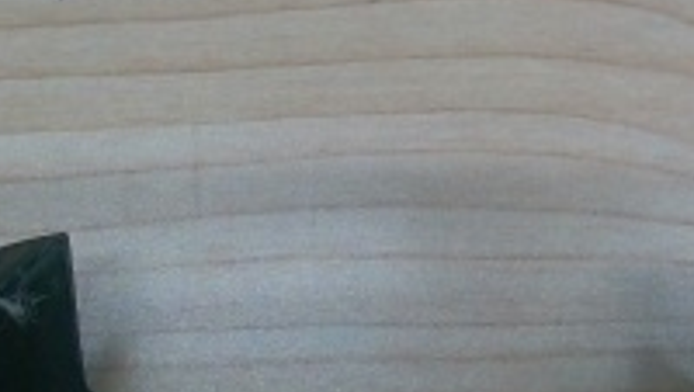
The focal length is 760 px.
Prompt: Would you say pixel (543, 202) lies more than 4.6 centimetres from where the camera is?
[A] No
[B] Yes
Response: B

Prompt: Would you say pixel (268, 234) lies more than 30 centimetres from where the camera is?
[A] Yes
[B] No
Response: B

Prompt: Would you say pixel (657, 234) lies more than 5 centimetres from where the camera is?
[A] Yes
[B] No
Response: A

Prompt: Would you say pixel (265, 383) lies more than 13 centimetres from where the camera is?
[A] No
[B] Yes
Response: A

